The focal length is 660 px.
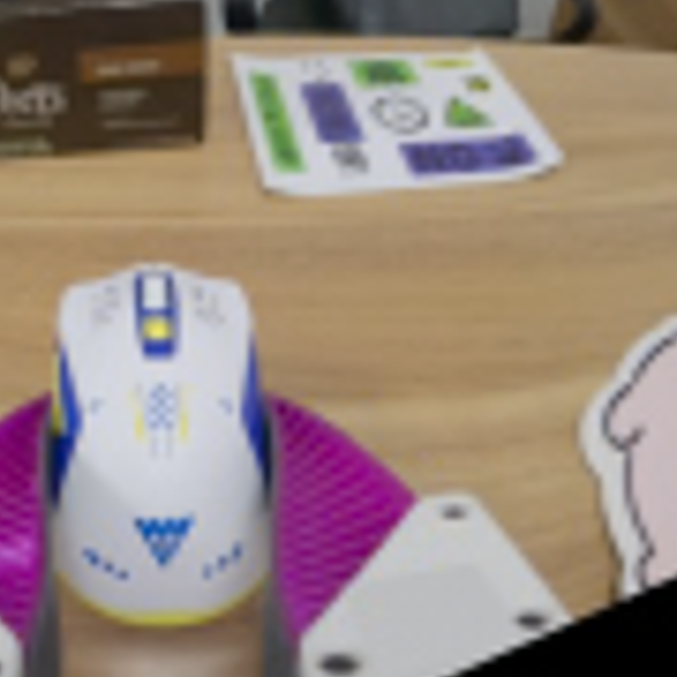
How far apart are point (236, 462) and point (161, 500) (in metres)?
0.02

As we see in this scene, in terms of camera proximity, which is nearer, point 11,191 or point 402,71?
point 11,191

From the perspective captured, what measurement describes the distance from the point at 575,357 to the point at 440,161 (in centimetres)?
15.2

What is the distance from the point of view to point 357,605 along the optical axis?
0.09 m

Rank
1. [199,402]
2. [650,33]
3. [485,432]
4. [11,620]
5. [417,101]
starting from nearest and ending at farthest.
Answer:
1. [11,620]
2. [199,402]
3. [485,432]
4. [417,101]
5. [650,33]

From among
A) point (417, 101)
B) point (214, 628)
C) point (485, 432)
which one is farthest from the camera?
point (417, 101)

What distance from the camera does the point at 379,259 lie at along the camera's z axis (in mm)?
345

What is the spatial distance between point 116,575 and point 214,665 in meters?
0.11

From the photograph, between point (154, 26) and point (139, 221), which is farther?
point (139, 221)

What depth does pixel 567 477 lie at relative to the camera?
0.29 m

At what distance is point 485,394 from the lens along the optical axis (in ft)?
1.01

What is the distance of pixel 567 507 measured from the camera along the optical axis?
27.9 cm

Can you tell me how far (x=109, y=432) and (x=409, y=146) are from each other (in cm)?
31.6

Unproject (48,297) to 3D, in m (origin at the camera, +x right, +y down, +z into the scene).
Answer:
(-0.137, -0.016, 0.294)

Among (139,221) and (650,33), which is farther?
(650,33)

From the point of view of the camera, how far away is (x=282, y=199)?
1.175 feet

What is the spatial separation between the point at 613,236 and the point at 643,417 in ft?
0.41

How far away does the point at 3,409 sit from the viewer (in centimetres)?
25.7

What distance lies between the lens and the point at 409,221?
364mm

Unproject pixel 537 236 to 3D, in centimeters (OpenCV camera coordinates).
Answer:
(11.9, -5.2, 37.3)

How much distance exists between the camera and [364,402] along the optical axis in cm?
29.5

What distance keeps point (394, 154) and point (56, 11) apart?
21.6cm

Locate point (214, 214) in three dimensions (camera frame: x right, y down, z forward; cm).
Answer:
(-6.6, -6.6, 34.4)
